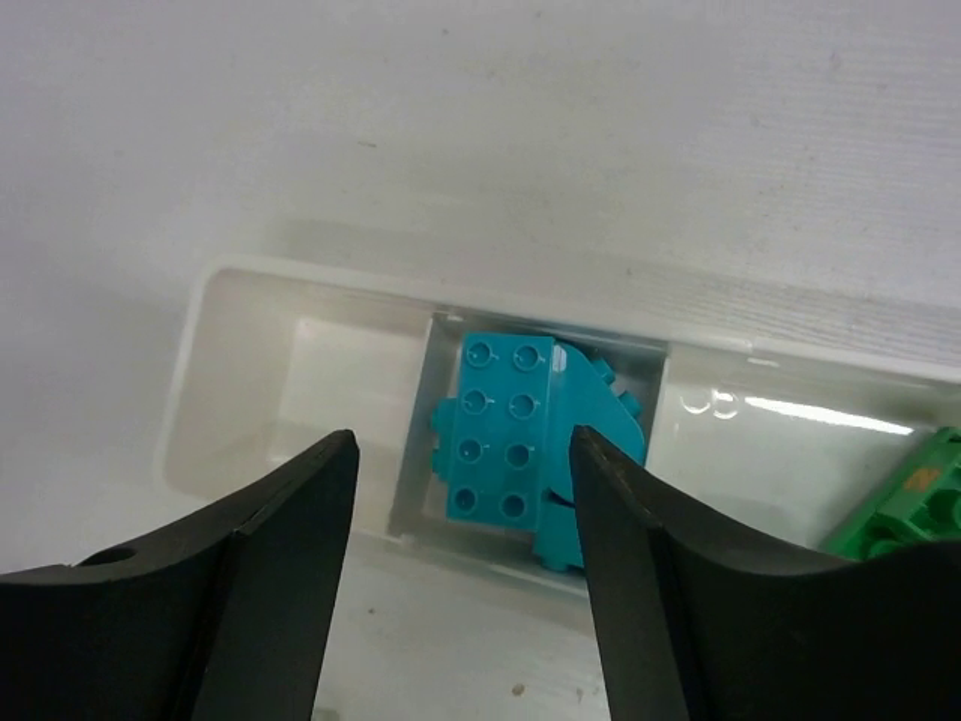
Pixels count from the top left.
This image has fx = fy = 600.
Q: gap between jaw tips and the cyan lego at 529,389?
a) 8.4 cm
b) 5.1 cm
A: b
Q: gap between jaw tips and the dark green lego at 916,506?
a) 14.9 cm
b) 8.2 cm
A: a
